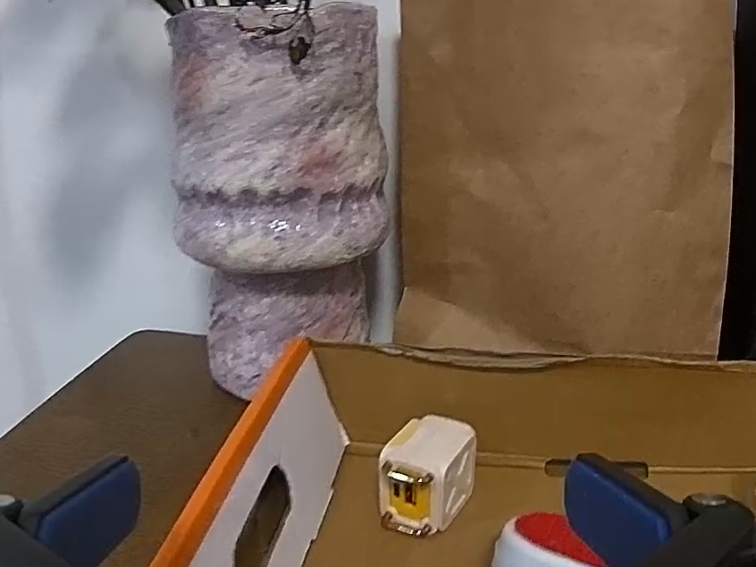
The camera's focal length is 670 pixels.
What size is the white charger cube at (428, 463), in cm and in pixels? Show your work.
Physical size ≈ 5.9 cm
Opposite edges: (428, 415), (428, 536)
Size in pixels = 536 − 415 = 121 px
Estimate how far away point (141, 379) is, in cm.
44.8
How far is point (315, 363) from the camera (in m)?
0.343
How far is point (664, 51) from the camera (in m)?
0.327
